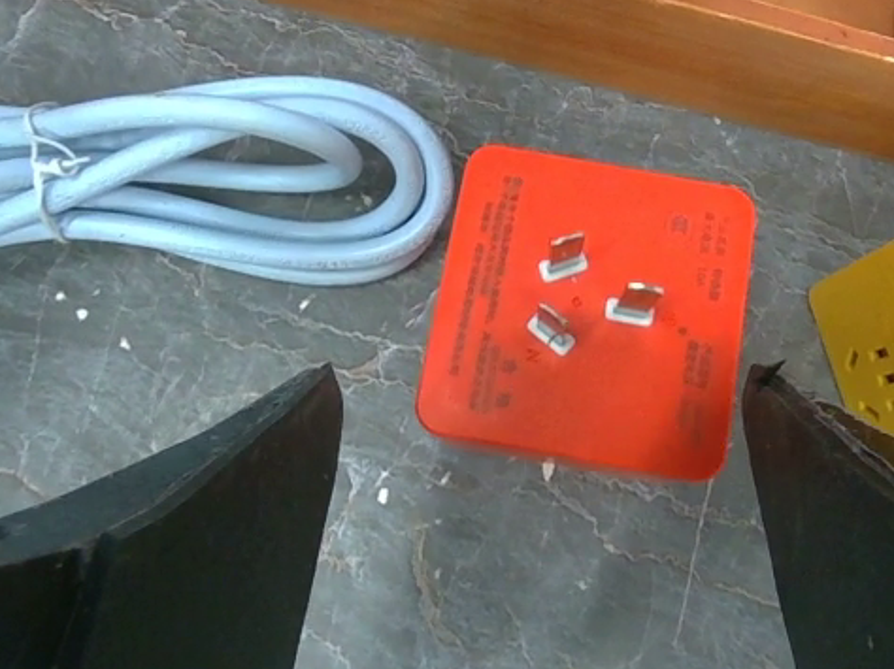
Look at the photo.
the red plastic cube socket at (617, 404) real width - 58 millimeters.
measured depth of the red plastic cube socket at (617, 404) - 155 millimeters.
